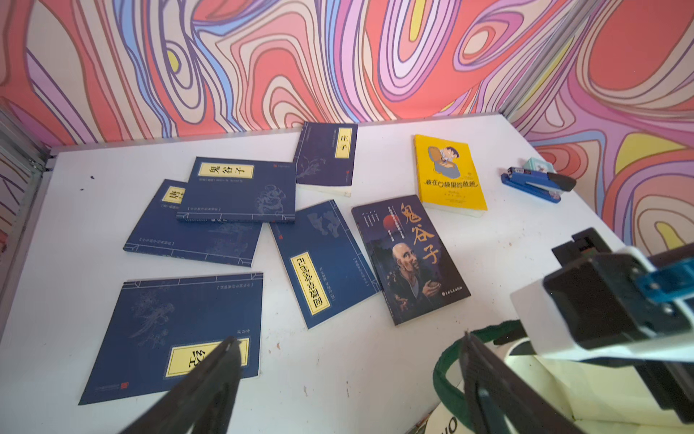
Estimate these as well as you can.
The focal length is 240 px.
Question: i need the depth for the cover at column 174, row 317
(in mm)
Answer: about 330 mm

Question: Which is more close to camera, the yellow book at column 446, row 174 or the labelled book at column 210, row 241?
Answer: the labelled book

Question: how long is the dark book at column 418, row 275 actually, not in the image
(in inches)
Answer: about 8.4 in

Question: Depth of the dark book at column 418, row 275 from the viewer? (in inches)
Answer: about 16.9 in

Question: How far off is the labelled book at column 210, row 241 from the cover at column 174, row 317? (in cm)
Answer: about 10.9 cm

